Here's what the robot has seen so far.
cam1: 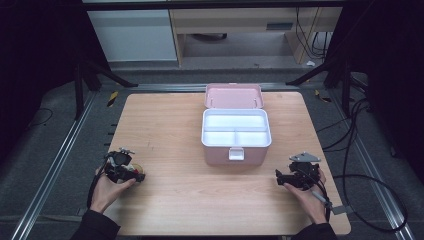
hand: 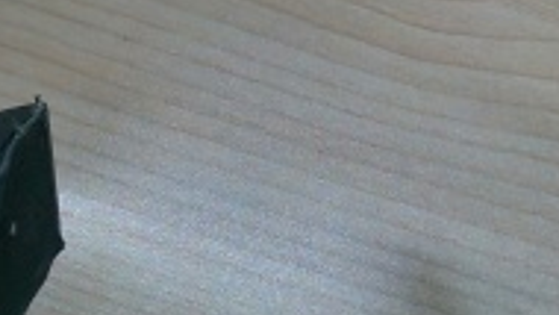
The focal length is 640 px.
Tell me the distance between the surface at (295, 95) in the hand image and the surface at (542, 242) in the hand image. 60 mm
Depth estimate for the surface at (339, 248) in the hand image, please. 130 mm
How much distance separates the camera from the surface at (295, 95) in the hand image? 140 mm
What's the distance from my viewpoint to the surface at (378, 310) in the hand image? 127 mm
